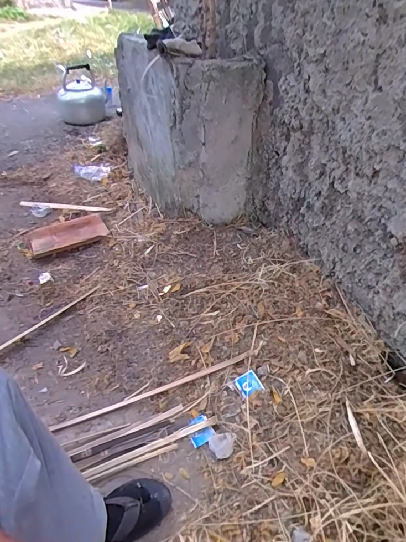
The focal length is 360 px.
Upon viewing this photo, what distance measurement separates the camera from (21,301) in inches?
48.11

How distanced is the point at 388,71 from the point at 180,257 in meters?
0.798

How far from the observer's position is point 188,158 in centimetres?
124.5

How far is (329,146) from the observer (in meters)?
1.006

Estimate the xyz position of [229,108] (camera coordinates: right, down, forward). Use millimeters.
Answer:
(87, -524, 1163)

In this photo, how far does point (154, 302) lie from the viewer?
1.169 m

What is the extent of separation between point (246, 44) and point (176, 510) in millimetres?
1292

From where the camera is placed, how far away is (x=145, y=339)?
108.3 cm

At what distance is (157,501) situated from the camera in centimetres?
74.3

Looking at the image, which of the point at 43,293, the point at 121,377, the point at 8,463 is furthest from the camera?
the point at 43,293

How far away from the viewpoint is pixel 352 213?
101.8 centimetres

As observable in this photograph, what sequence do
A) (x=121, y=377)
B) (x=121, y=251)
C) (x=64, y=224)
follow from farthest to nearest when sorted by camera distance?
(x=64, y=224)
(x=121, y=251)
(x=121, y=377)

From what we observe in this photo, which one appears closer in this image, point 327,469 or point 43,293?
point 327,469

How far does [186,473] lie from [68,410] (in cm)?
33.9

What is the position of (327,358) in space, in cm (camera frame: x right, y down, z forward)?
(33.7, 23.7, 97.4)

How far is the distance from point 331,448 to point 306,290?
18.87 inches

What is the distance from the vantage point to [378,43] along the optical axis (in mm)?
801

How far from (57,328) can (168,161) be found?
2.350ft

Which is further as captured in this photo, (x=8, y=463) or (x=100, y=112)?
(x=100, y=112)

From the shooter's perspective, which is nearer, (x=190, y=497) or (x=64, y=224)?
(x=190, y=497)

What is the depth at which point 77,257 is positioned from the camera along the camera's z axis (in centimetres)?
138.3

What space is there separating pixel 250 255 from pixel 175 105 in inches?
21.65

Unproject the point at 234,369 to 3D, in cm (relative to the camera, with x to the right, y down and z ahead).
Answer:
(8.6, 26.8, 97.7)
